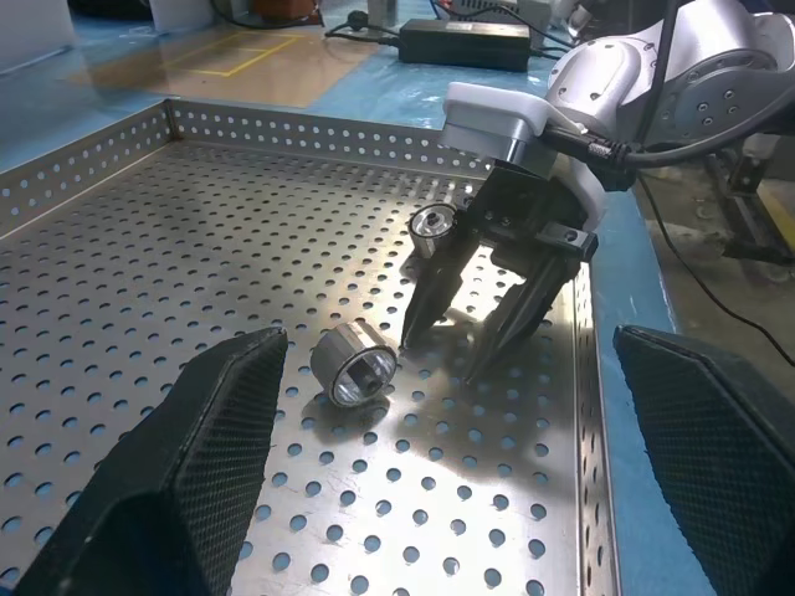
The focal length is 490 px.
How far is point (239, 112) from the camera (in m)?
0.45
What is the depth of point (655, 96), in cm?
24.5
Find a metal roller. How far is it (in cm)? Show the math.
Location: (352, 360)
Opposite edges: (323, 336), (378, 391)
Apparent size = √((378 − 323)² + (391 − 336)²) = 78 px
Actual size ≈ 3.6 cm
Distance = focal length × actual size / apparent size = 490 × 3.6 / 78 = 22.6 cm
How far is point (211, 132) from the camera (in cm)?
47.0
